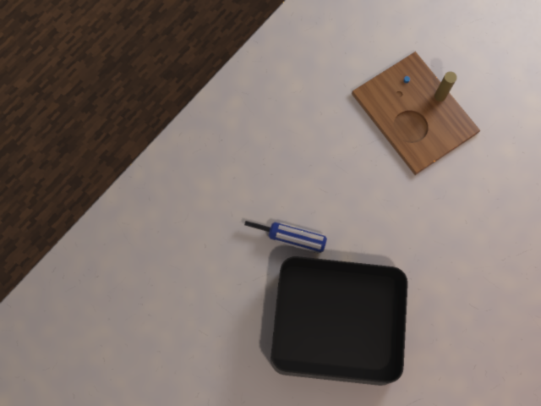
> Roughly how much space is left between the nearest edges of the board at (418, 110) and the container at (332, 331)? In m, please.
0.143
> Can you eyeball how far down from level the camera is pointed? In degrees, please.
73
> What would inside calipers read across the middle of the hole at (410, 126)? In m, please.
0.048
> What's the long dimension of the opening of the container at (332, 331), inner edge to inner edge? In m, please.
0.152
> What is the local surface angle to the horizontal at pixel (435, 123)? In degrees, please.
0
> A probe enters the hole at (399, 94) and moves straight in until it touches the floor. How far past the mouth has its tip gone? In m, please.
0.003
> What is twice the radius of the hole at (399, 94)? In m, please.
0.009
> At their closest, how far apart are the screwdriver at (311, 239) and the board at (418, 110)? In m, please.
0.152
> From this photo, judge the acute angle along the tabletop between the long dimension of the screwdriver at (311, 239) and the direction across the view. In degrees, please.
16
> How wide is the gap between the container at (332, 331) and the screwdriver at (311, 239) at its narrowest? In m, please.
0.016
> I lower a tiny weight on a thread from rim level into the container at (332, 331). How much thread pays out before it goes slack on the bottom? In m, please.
0.049
